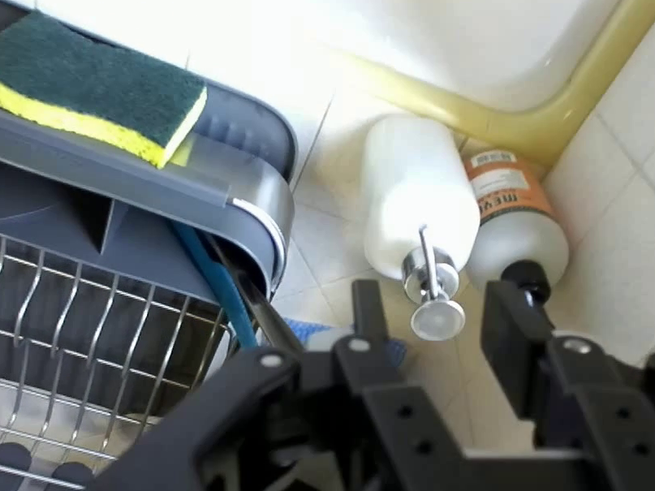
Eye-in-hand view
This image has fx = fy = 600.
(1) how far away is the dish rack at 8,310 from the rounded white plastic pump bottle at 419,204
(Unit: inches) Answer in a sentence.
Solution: The distance separating the rounded white plastic pump bottle at 419,204 and the dish rack at 8,310 is roughly 15.0 in.
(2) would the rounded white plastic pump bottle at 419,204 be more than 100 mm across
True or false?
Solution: false
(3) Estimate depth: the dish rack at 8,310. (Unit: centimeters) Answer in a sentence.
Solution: In this image, the depth of the dish rack at 8,310 is roughly 52.3 cm.
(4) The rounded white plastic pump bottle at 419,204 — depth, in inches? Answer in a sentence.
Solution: From where the picture was taken, the rounded white plastic pump bottle at 419,204 is about 13.8 in away.
